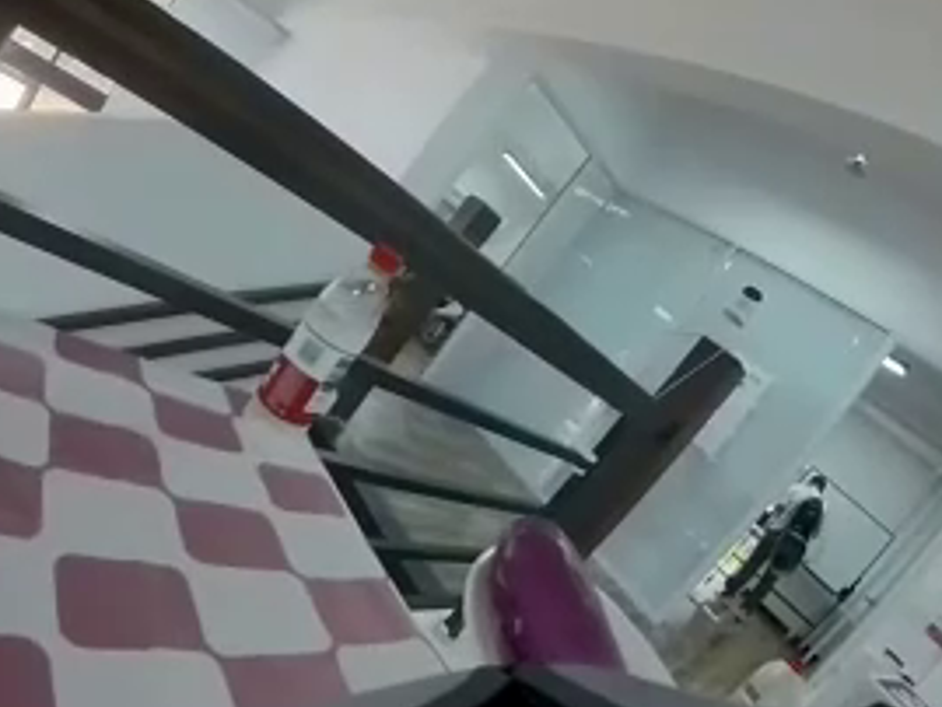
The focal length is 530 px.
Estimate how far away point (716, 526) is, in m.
3.411
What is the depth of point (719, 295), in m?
3.787
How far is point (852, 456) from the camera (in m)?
4.871
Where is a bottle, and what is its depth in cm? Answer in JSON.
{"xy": [334, 327], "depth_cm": 49.4}
